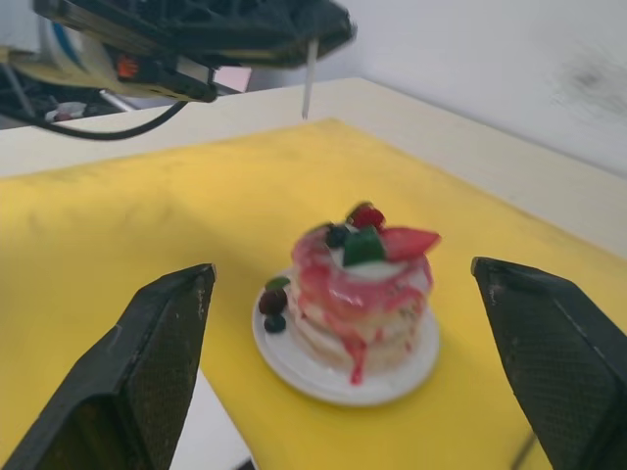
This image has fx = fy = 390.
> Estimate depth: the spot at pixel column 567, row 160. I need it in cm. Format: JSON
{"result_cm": 59.4}
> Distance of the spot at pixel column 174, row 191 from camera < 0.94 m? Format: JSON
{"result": true}
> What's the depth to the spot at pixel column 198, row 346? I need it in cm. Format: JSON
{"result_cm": 8.9}
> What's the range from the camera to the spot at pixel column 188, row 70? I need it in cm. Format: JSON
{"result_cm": 16.7}
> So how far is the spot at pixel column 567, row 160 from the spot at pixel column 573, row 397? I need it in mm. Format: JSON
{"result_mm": 652}
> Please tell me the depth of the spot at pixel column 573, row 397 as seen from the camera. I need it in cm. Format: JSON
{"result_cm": 6.5}
